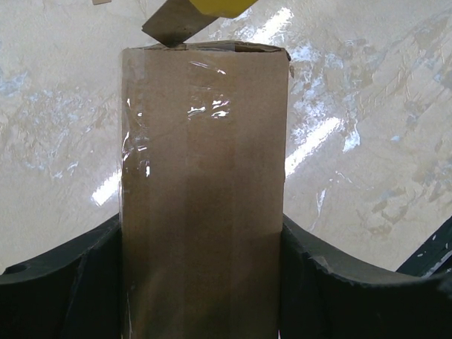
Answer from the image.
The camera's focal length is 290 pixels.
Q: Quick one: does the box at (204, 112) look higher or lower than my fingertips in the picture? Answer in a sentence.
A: In the picture, the box at (204, 112) appears higher than the fingertips.
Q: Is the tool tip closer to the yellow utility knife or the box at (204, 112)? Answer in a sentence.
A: Closer one's the box.
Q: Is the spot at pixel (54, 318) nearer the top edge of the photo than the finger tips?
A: No.
